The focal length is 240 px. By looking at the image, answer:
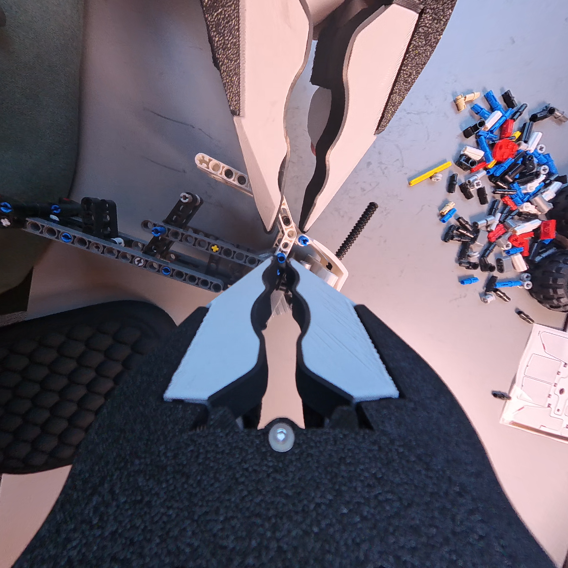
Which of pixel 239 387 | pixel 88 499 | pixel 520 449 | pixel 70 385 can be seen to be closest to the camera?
pixel 88 499

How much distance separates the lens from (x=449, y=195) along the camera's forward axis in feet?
0.71

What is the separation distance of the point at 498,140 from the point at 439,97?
2.54 inches

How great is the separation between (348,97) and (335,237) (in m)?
0.12

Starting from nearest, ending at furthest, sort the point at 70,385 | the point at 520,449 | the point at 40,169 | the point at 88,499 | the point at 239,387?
the point at 88,499 → the point at 239,387 → the point at 40,169 → the point at 70,385 → the point at 520,449

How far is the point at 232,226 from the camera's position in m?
0.21

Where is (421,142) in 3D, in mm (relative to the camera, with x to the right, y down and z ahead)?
(121, -125, 211)

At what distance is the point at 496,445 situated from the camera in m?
0.24

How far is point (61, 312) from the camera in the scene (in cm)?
20.5

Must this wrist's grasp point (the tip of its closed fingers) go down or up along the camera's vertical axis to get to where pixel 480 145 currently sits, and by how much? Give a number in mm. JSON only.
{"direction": "up", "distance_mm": 107}

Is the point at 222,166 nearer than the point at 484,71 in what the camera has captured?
Yes

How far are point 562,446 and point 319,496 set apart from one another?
0.37m

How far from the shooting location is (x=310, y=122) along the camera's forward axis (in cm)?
15.3

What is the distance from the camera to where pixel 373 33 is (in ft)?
0.30

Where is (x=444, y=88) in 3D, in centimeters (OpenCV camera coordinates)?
(13.9, -17.0, 20.7)

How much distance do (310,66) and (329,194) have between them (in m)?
0.15

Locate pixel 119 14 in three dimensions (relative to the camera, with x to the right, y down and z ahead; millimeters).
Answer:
(-129, -211, 186)

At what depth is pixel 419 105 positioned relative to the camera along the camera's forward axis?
0.21 metres

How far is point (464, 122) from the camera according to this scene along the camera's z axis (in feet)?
0.69

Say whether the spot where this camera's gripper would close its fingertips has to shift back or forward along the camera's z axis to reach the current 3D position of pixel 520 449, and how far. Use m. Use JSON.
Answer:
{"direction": "forward", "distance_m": 0.093}

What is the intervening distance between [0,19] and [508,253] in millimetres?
399

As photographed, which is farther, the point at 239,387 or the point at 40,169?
the point at 40,169

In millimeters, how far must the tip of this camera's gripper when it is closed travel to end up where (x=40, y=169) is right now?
187

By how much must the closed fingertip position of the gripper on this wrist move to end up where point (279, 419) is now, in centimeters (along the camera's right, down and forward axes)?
(-0.4, 12.7, 4.5)

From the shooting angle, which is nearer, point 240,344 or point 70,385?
point 240,344

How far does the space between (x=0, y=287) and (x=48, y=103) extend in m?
0.15

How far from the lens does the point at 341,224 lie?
213 mm
